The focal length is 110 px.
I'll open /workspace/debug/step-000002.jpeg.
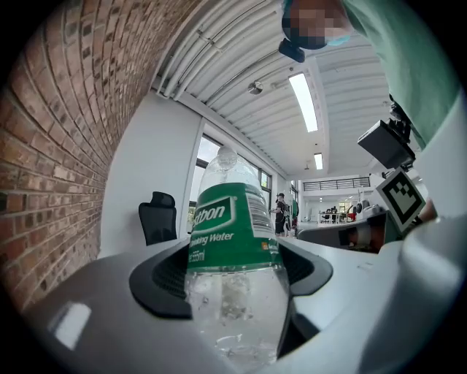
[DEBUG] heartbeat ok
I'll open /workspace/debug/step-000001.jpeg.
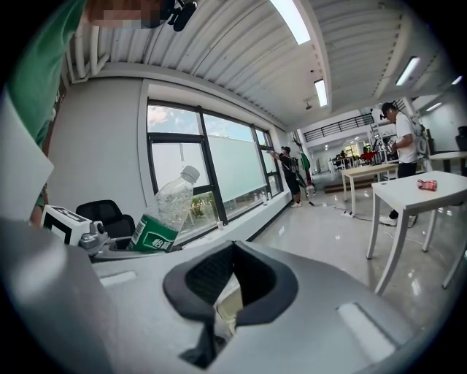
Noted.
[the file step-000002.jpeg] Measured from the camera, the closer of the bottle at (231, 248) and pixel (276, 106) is the bottle at (231, 248).
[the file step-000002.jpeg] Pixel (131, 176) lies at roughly 1.05 m from the camera.
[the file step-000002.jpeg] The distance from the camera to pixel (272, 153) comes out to 3.46 m.
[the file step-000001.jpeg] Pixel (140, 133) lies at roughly 0.88 m from the camera.
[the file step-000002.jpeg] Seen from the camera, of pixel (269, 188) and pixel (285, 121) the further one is pixel (269, 188).
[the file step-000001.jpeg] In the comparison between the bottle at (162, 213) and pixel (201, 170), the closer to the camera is the bottle at (162, 213).
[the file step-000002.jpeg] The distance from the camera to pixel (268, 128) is 2.34 m.
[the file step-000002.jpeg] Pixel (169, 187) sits 1.42 m from the camera.
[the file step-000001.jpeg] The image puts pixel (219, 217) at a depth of 1.76 m.
